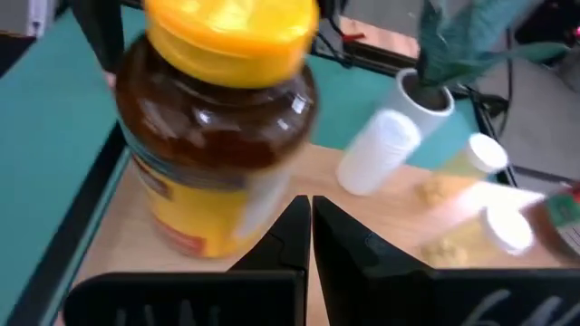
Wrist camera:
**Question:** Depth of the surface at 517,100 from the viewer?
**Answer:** Roughly 86.4 inches.

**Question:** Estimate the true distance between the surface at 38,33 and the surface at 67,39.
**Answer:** Roughly 1.4 inches.

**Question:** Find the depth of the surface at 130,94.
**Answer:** Roughly 3.6 inches.

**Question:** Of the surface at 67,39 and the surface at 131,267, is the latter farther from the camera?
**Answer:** No.

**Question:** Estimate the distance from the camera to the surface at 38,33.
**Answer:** Roughly 15.8 inches.

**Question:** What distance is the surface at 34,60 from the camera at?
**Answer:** Roughly 14.8 inches.

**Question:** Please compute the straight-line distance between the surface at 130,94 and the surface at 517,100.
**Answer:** Roughly 109.5 inches.

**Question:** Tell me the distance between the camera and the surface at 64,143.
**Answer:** Roughly 12.9 inches.

